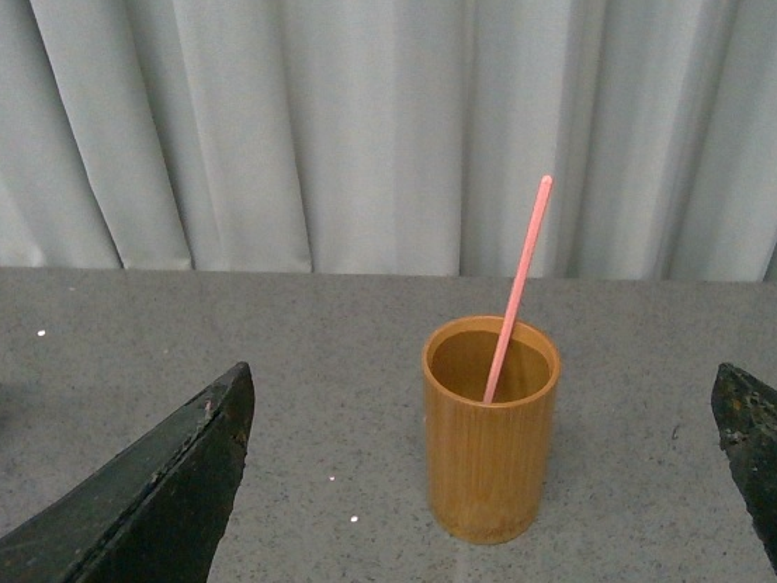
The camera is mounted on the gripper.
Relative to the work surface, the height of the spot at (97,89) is twenty-two centimetres.
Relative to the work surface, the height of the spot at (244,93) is twenty-one centimetres.
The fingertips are twenty-nine centimetres off the work surface.
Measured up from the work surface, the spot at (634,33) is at twenty-six centimetres.
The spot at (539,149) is fifteen centimetres above the work surface.
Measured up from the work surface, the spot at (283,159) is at fourteen centimetres.
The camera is thirty-six centimetres above the work surface.
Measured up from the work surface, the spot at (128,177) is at twelve centimetres.
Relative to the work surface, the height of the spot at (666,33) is twenty-six centimetres.
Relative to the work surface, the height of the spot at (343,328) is zero centimetres.
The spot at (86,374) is zero centimetres above the work surface.
